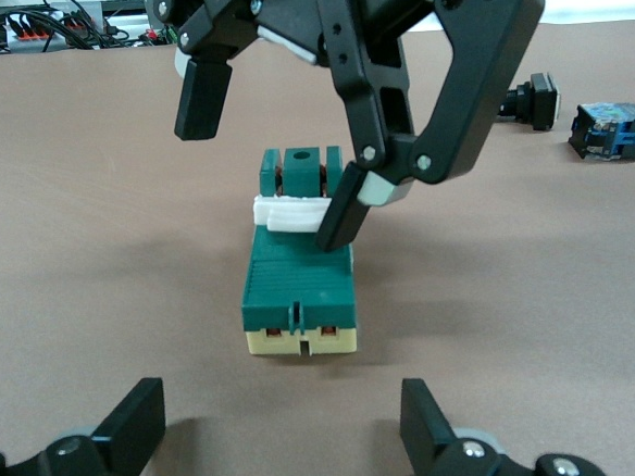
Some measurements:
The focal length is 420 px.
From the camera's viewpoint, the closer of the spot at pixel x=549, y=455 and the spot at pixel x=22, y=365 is the spot at pixel x=549, y=455.
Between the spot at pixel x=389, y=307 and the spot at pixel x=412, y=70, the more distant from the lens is the spot at pixel x=412, y=70.
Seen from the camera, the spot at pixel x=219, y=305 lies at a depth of 0.196 meters.
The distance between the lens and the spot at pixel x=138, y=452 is 0.127 meters.
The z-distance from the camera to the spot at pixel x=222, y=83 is 0.198 meters.
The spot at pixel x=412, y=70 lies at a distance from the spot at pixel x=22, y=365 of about 0.479 meters.
